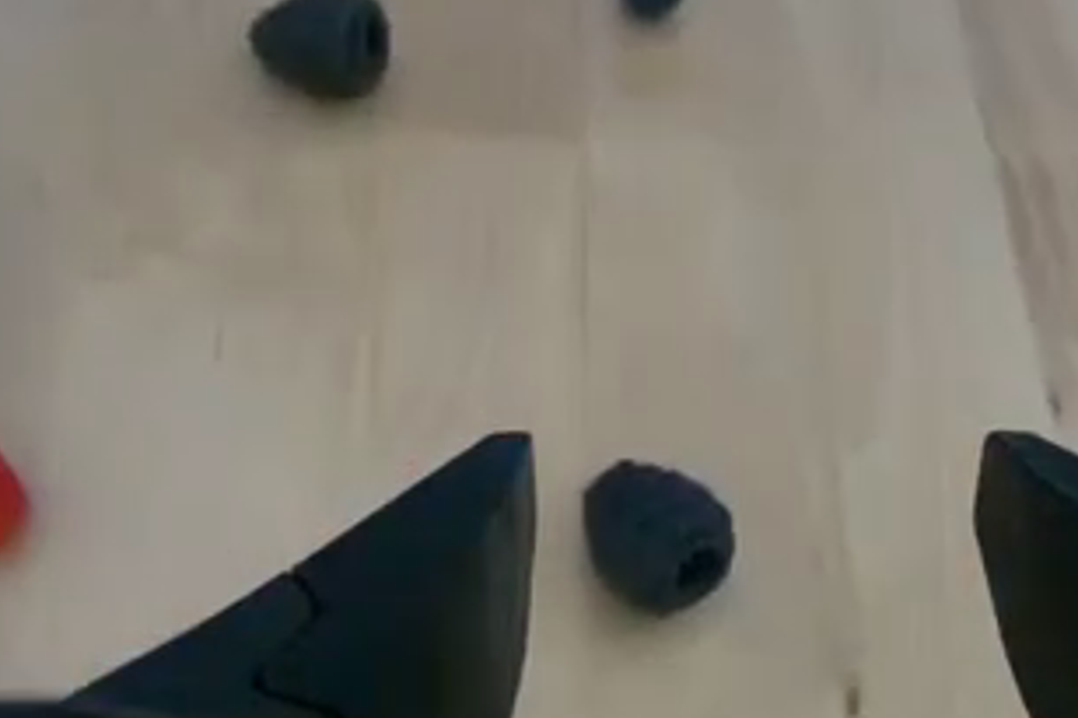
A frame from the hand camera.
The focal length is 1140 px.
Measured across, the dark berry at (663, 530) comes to 26 millimeters.
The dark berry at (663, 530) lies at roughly 179 millimeters from the camera.
